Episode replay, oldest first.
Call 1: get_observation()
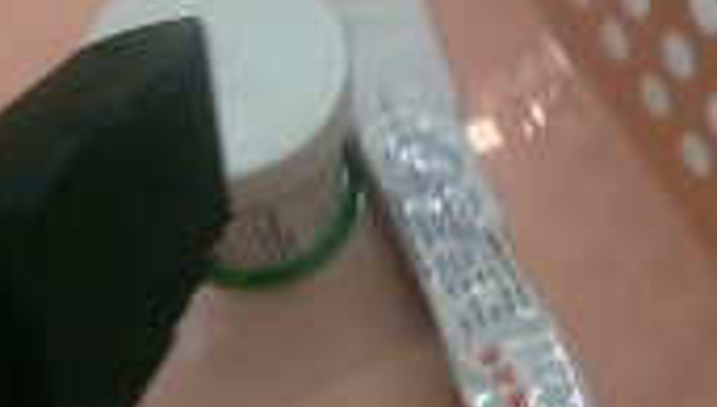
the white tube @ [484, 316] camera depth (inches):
6.6
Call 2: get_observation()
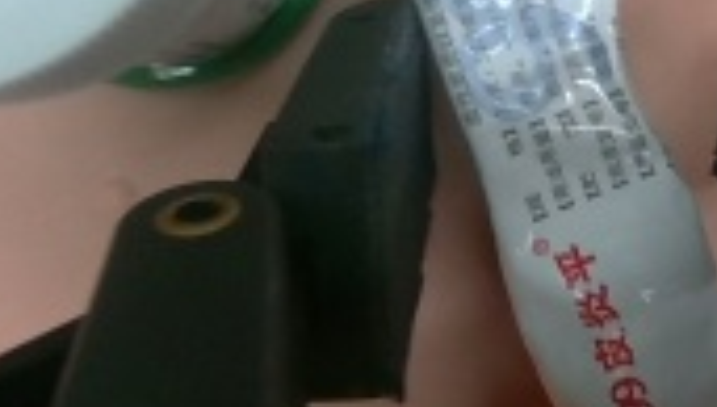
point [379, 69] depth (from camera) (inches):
3.1
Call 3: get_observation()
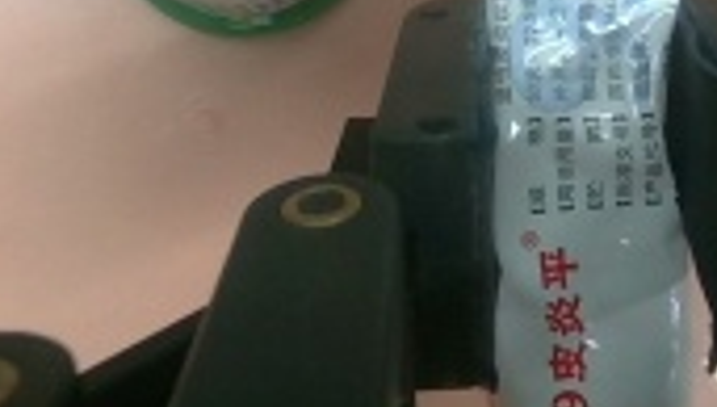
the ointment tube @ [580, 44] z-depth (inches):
3.3
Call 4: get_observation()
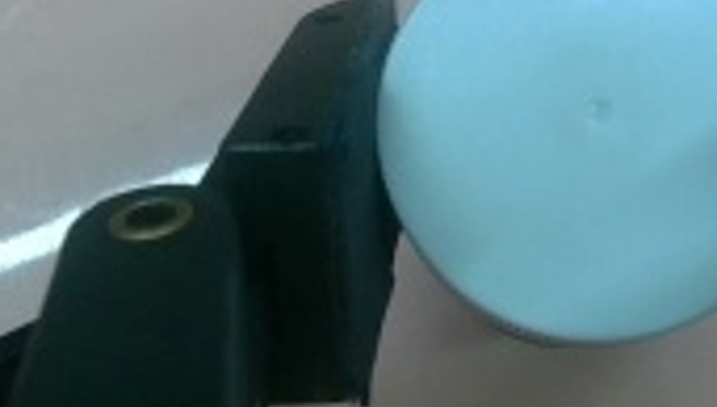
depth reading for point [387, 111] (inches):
3.2
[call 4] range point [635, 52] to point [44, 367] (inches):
2.0
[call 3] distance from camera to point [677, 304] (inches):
3.4
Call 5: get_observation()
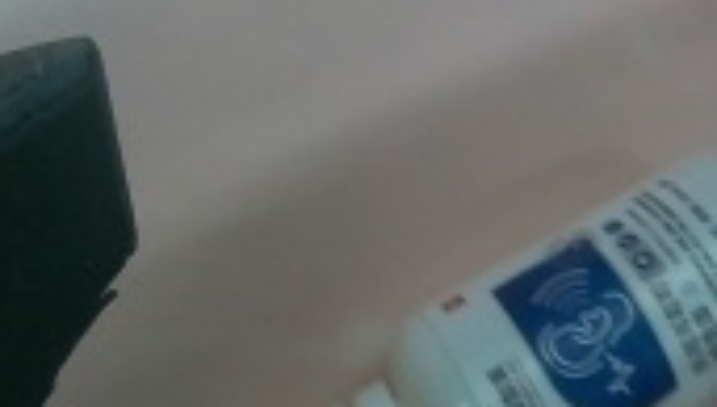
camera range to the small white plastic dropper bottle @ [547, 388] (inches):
4.1
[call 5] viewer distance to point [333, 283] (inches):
5.4
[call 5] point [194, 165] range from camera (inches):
5.3
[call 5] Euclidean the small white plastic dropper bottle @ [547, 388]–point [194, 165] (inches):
2.3
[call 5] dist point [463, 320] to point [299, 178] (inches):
1.4
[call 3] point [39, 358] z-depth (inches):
2.7
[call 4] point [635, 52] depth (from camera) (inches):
3.0
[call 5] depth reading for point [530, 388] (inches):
4.1
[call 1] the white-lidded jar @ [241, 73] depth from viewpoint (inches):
5.6
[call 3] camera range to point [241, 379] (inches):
2.4
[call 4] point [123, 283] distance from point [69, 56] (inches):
4.5
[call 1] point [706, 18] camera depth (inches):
6.0
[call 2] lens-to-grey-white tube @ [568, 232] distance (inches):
3.6
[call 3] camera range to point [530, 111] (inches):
3.4
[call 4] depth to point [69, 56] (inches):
6.7
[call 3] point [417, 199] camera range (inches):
3.1
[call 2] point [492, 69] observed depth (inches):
3.6
